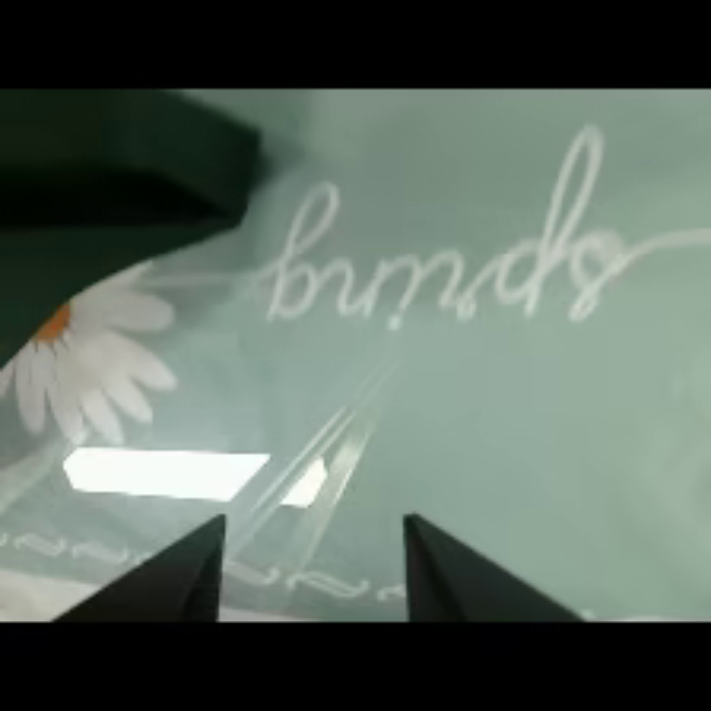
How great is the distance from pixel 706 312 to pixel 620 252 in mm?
25

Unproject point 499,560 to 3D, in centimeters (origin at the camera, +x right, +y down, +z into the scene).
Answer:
(6.2, 5.3, 23.4)

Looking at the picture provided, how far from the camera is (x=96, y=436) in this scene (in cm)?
29.0

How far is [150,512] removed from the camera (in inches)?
11.67

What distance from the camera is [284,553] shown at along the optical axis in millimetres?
275

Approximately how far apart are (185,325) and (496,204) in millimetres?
111

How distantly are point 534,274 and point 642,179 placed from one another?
3.3 cm

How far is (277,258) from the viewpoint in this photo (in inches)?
8.65

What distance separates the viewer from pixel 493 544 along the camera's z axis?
0.763 feet

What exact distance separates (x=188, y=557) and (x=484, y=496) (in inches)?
4.11

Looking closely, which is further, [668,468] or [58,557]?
[58,557]

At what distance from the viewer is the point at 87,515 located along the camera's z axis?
315 millimetres

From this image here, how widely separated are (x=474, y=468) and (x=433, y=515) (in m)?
0.024

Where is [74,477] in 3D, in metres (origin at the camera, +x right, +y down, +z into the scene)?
(-0.099, 0.035, 0.307)

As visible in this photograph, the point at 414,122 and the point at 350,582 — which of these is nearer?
the point at 414,122

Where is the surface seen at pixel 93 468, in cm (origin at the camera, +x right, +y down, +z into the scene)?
(-8.8, 3.0, 29.9)

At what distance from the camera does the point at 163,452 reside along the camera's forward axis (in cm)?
27.7

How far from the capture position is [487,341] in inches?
8.01

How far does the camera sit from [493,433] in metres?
0.215

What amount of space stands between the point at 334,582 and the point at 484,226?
0.144 meters
